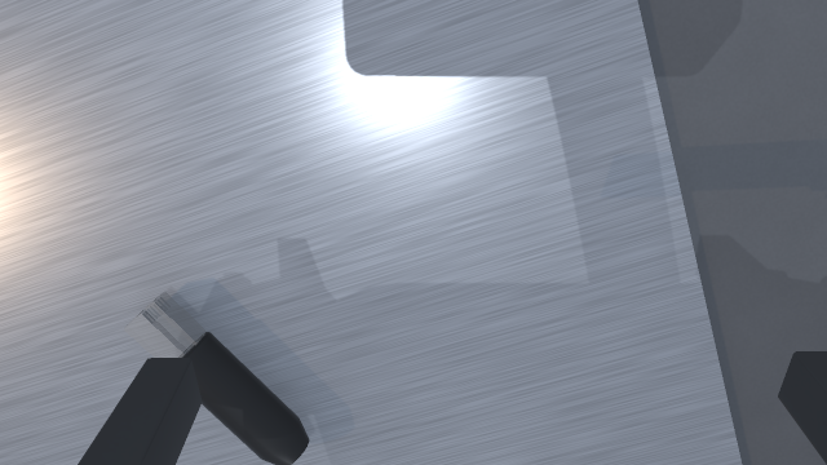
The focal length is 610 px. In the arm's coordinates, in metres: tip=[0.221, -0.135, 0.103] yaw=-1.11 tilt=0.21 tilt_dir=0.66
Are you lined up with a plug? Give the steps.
Plug: pixel (222, 381)
Spot straight below the gripper: (472, 245)
Error right in the image ≈ -0.062 m
Error up in the image ≈ -0.032 m
Image right, in the arm's axes = (cos(yaw), sin(yaw)) = (cos(-1.11), sin(-1.11)) = (0.445, -0.896)
Image up, in the arm's axes = (-sin(yaw), cos(yaw)) = (0.896, 0.445)
Move = error right · image right + error up · image up = -0.062 · (0.445, -0.896) + (-0.032) · (0.896, 0.445) = (-0.056, 0.041) m
Target = tip + move = (0.221, -0.135) + (-0.056, 0.041) = (0.165, -0.094) m
Distance to move = √((-0.056)² + 0.041²) = 0.069 m
Lined up (within 0.02 m)? 0.069 ≥ 0.02, so no
